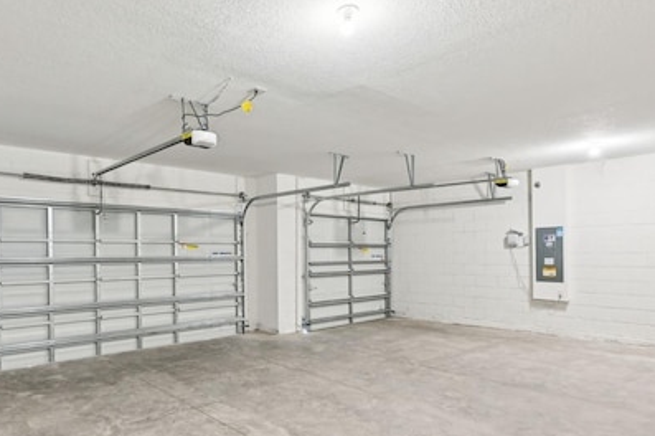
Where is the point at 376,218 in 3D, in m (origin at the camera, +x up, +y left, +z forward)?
(-0.05, -0.91, 8.74)

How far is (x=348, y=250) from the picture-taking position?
318 inches

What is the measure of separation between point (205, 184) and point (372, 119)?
10.6 feet

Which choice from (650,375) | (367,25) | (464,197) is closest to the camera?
(367,25)

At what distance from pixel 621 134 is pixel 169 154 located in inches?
203

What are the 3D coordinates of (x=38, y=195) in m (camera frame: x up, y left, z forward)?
(0.27, 3.48, 4.77)

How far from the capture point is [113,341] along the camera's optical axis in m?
5.12

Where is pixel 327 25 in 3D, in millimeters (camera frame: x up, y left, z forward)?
(1032, 22, 2466)

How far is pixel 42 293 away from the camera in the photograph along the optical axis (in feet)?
15.2

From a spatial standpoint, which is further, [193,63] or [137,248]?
[137,248]

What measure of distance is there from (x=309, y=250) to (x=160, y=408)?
14.1 ft

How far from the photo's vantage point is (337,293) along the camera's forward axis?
7.76m

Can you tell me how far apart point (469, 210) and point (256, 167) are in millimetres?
3909

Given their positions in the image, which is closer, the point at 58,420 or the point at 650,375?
the point at 58,420

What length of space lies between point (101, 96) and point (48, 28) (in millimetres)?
1024

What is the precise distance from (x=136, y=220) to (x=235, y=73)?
342 cm

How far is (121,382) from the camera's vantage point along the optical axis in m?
3.90

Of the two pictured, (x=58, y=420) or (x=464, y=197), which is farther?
(x=464, y=197)

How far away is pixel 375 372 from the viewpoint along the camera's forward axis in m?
4.55

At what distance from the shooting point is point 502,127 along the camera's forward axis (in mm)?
4815

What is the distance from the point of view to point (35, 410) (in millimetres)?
3080

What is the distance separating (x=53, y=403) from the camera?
128 inches

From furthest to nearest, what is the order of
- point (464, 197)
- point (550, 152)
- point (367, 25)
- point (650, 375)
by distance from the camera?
point (464, 197), point (550, 152), point (650, 375), point (367, 25)
